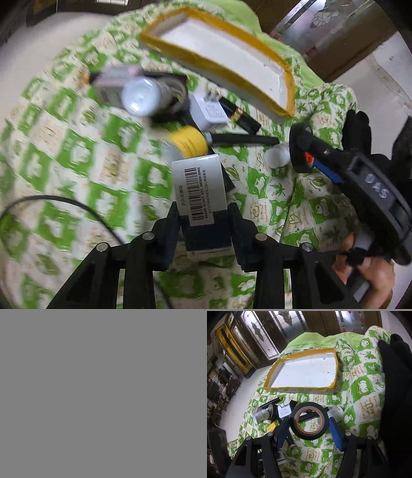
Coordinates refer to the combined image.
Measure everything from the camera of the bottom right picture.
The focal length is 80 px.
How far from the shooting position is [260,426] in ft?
0.772

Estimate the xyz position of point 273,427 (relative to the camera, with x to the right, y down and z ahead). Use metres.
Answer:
(-0.100, 0.083, 0.194)

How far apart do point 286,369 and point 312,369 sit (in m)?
0.146

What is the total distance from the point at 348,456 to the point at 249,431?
1.147 ft

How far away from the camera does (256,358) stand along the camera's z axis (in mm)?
1719

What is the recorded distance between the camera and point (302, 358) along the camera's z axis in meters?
0.340

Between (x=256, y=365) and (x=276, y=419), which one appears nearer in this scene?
(x=276, y=419)

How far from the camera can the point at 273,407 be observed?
0.234 meters

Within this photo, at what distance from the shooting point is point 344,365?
247mm

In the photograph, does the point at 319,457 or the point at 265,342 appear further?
the point at 265,342

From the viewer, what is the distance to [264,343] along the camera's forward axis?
1.224 meters

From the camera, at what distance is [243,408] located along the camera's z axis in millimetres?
1320

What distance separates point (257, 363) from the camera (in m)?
1.939

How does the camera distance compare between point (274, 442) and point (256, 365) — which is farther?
point (256, 365)

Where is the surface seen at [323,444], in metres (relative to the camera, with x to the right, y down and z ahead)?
(0.034, 0.108, 0.158)

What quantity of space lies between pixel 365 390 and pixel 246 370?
3082mm

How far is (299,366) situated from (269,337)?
1459 millimetres
